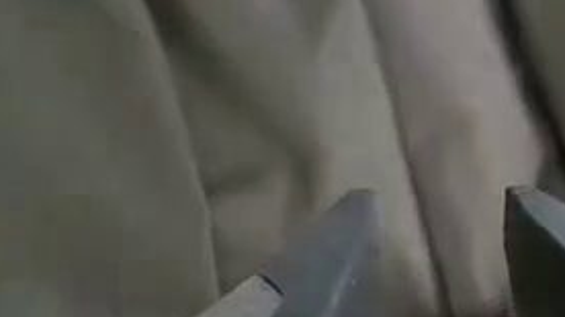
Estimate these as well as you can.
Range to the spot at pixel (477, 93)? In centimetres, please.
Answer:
approx. 24.8 cm
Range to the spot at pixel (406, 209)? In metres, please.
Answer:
approx. 0.233 m
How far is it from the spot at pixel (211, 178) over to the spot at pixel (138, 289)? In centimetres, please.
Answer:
approx. 4.1 cm
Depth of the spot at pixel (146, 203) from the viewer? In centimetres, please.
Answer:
approx. 21.7 cm
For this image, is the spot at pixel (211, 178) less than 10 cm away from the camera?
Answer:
nope
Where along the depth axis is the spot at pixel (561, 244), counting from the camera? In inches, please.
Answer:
approx. 3.1 in
